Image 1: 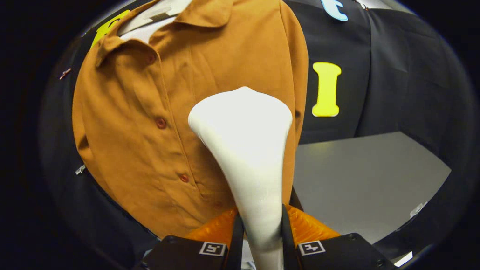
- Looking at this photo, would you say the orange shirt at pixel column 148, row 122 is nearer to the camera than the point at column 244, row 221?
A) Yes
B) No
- B
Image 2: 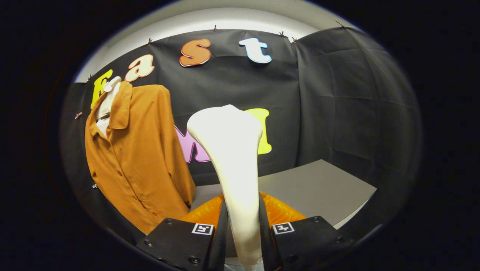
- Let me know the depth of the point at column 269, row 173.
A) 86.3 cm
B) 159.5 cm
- A
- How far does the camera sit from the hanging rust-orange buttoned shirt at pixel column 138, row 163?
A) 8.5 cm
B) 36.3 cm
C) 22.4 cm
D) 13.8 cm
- C
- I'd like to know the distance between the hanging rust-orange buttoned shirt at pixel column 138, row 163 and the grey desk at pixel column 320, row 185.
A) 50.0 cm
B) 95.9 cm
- A
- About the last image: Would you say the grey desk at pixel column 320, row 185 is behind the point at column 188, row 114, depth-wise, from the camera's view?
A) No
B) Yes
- A
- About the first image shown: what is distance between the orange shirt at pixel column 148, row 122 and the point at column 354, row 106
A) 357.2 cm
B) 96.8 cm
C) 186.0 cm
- B
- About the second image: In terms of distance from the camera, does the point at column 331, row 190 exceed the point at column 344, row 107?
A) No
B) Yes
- A
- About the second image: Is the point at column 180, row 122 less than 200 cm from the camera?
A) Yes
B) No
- A
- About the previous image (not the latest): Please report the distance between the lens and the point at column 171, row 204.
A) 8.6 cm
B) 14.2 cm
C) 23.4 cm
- C
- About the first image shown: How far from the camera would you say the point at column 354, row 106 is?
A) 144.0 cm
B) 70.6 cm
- B
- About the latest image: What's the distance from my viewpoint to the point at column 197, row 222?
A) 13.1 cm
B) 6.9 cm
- B
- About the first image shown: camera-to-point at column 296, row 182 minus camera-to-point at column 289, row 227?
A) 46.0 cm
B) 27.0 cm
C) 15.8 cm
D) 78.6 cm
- C
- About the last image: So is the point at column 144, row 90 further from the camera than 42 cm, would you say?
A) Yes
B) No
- B
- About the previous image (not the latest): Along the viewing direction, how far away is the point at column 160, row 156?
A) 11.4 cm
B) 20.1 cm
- B
